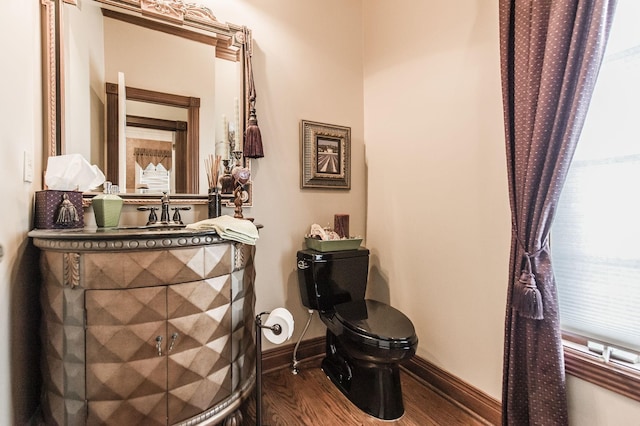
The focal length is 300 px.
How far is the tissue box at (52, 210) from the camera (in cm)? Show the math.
Edge pixels: (33, 213), (83, 213)
Actual size ≈ 22.1 cm
Apparent size = 83 − 33 = 50 px
Depth = focal length × actual size ÷ apparent size = 300 × 22.1 ÷ 50 = 132.6 cm
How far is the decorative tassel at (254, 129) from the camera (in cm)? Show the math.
Edge pixels: (253, 106), (253, 158)
Actual size ≈ 32.4 cm
Apparent size = 158 − 106 = 52 px
Depth = focal length × actual size ÷ apparent size = 300 × 32.4 ÷ 52 = 186.9 cm
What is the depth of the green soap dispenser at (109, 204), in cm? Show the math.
Edge pixels: (107, 181), (107, 228)
Actual size ≈ 22.3 cm
Apparent size = 228 − 181 = 47 px
Depth = focal length × actual size ÷ apparent size = 300 × 22.3 ÷ 47 = 142.3 cm
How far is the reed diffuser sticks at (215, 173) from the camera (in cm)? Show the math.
Edge pixels: (215, 154), (213, 188)
Actual size ≈ 20.3 cm
Apparent size = √((215 − 213)² + (188 − 154)²) = 34 px
Depth = focal length × actual size ÷ apparent size = 300 × 20.3 ÷ 34 = 179.1 cm
